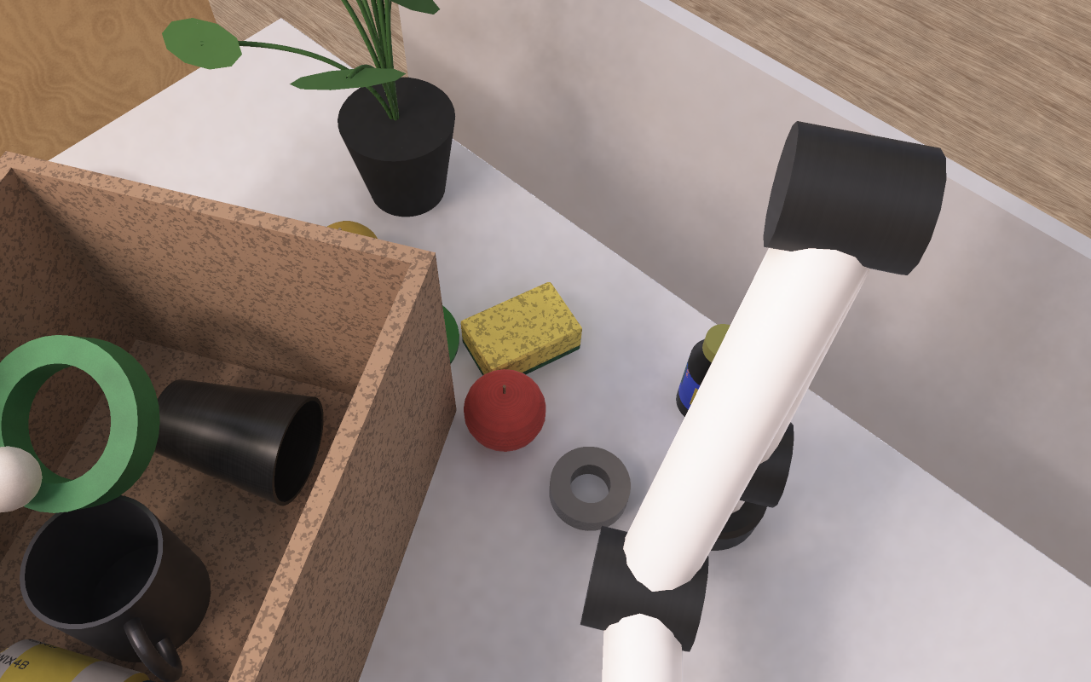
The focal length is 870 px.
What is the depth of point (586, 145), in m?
1.048
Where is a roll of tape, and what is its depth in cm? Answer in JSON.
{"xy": [124, 407], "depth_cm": 54.2}
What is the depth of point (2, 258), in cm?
57.9
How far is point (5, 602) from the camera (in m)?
0.635
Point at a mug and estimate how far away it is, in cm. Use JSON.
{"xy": [107, 574], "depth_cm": 64.4}
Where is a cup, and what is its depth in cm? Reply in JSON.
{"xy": [242, 436], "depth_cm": 62.3}
